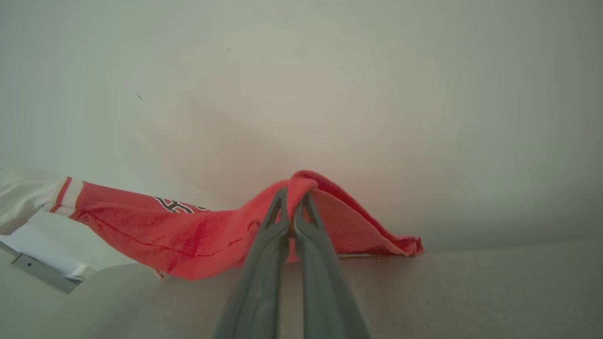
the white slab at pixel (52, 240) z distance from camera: 755 millimeters.
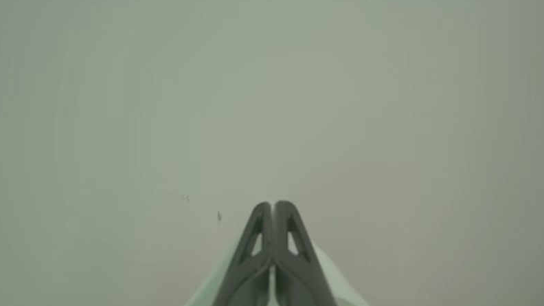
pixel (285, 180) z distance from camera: 318 millimeters.
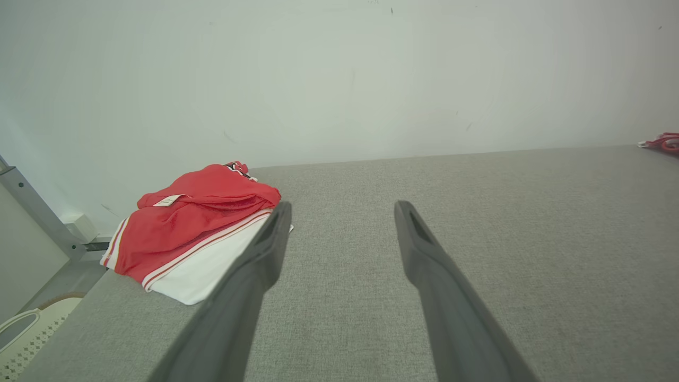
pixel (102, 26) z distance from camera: 508 millimeters.
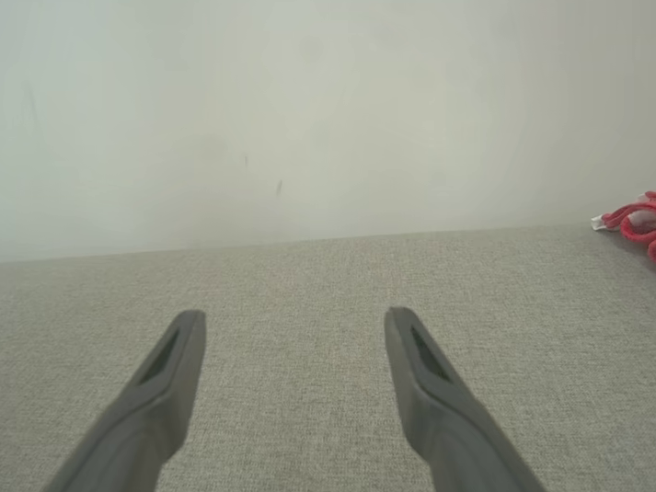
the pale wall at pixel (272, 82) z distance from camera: 493 millimeters.
